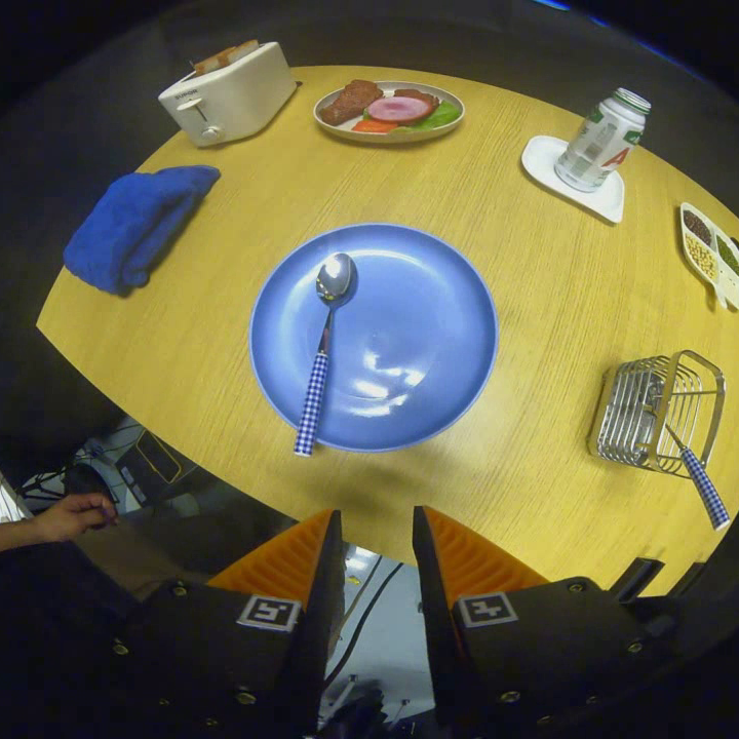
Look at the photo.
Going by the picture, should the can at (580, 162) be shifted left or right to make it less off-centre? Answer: left
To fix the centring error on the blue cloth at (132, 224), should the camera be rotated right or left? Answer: left
